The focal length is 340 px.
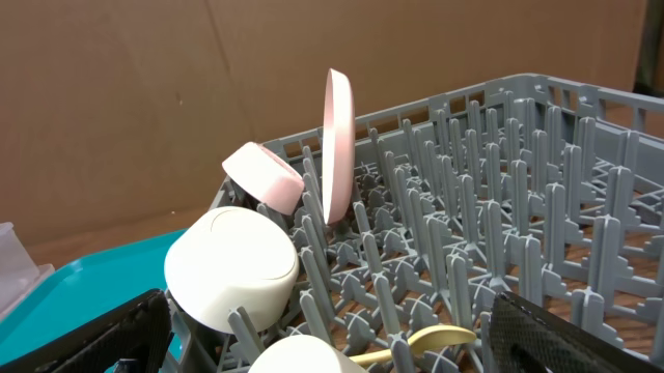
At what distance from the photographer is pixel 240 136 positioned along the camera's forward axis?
1.976 feet

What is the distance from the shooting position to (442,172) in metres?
0.394

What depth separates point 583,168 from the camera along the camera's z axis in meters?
0.390

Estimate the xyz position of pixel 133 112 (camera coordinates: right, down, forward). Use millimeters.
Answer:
(-342, -127, 584)

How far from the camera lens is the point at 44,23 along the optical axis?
52.2 centimetres

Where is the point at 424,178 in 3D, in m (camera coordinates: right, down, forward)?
(0.140, -0.009, 0.493)

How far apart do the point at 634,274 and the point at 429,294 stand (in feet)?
0.542

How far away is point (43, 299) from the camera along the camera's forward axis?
498 millimetres

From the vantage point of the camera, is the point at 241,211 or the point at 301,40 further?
the point at 301,40

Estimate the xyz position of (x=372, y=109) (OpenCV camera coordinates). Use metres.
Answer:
(0.076, -0.131, 0.580)

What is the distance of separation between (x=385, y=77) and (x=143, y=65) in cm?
39.8

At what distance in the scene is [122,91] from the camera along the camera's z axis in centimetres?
56.8

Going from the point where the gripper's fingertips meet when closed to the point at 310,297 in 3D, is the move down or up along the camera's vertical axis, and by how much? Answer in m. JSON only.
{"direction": "down", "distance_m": 0.046}

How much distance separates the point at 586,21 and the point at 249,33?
1.716ft

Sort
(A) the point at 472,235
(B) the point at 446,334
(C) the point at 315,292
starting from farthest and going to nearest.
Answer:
(A) the point at 472,235, (C) the point at 315,292, (B) the point at 446,334

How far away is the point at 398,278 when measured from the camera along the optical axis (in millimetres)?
326

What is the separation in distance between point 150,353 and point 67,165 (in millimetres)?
713

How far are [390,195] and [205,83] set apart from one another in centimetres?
35.6

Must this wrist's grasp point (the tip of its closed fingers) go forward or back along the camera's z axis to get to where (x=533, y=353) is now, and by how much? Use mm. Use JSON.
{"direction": "back", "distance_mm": 19}

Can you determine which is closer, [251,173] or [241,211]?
[241,211]

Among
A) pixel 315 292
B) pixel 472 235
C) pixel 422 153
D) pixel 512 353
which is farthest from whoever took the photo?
pixel 422 153

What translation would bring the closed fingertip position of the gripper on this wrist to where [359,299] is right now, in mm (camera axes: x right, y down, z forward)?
(30, 78, 234)

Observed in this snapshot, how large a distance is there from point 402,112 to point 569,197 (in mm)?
278

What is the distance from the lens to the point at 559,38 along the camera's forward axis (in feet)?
1.728

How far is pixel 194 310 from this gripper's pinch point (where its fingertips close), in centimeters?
20.2

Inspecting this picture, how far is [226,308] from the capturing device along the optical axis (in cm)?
25.9
